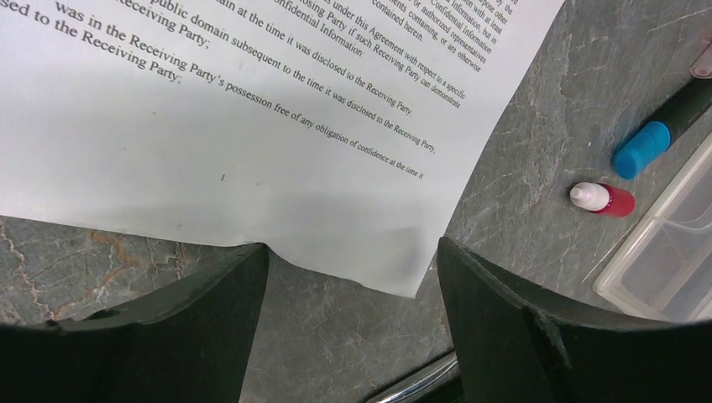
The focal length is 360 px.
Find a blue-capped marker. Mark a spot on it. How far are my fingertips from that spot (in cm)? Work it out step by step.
Where the fingertips would meet: at (350, 243), depth: about 15.0 cm
Blue-capped marker: at (688, 104), depth: about 23.8 cm
Forward = object depth - fingertip depth = 23.8 - 15.0 = 8.8 cm
Right of the fingertips: about 22.2 cm
Down from the fingertips: about -8.2 cm
Total distance = sqrt(forward^2 + right^2 + down^2) = sqrt(8.8^2 + 22.2^2 + (-8.2)^2) = 25.2 cm
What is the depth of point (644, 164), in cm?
23.5
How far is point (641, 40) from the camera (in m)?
0.206
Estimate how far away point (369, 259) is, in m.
0.183
